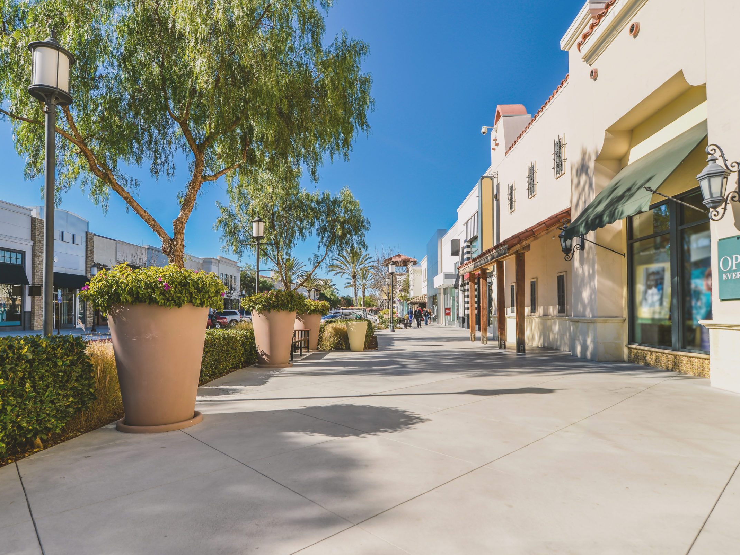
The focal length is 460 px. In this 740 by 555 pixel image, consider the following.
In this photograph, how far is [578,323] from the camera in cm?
1171

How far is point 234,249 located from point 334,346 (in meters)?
9.49

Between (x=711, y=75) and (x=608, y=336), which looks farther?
(x=608, y=336)

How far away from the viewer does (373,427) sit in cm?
498

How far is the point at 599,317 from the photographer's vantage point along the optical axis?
10.5 m

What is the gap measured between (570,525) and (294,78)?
31.9ft

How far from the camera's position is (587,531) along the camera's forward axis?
2.66 m

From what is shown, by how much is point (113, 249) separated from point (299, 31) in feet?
119

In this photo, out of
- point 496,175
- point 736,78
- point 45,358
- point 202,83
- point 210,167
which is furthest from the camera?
point 496,175

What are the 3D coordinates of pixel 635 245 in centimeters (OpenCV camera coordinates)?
(594, -72, 1026)

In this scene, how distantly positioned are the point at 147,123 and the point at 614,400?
34.7 ft

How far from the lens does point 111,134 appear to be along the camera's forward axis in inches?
396

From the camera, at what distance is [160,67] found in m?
9.66

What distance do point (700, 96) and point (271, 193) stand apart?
16379 mm

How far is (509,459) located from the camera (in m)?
3.89

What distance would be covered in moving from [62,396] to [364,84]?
950 cm

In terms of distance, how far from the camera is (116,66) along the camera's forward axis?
9.76m

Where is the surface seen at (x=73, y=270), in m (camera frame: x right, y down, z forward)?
(-22.22, -0.53, 34.93)

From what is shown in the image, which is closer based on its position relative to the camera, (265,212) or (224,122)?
(224,122)

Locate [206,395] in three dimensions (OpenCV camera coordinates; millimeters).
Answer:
(-2428, 1760, 6918)

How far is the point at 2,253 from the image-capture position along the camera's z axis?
2889 centimetres

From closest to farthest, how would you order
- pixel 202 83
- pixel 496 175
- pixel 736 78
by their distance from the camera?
pixel 736 78, pixel 202 83, pixel 496 175

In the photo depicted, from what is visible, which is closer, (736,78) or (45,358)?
(45,358)
